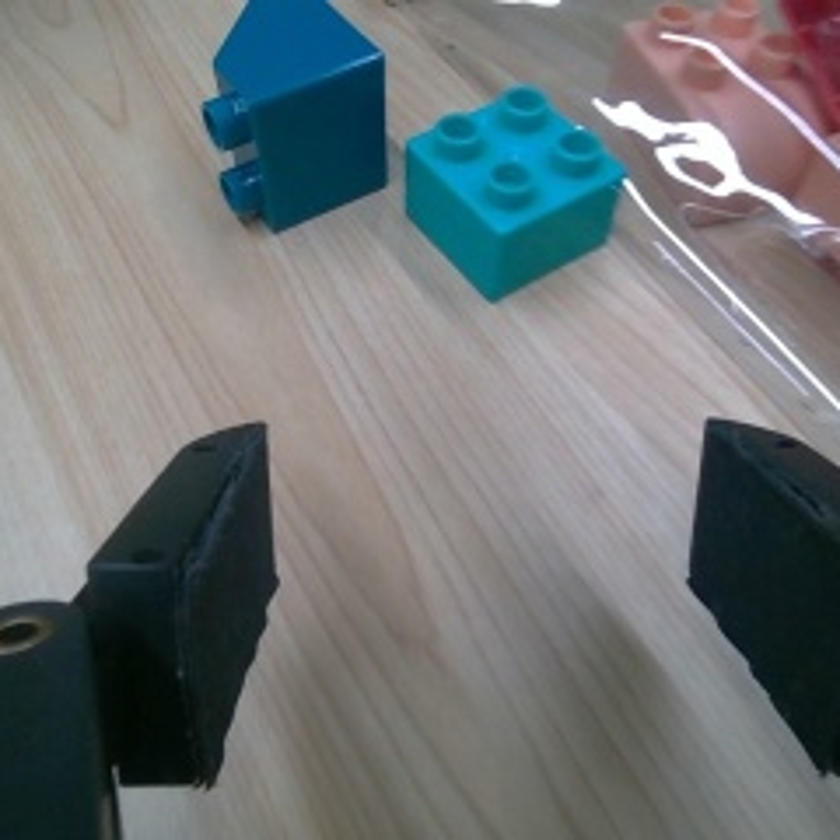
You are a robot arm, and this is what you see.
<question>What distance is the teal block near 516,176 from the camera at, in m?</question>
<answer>approx. 0.144 m</answer>
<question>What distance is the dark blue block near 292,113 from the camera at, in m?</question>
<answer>approx. 0.142 m</answer>
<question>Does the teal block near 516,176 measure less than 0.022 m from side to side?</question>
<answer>no</answer>
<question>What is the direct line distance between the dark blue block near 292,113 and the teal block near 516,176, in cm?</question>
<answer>approx. 4.4 cm</answer>
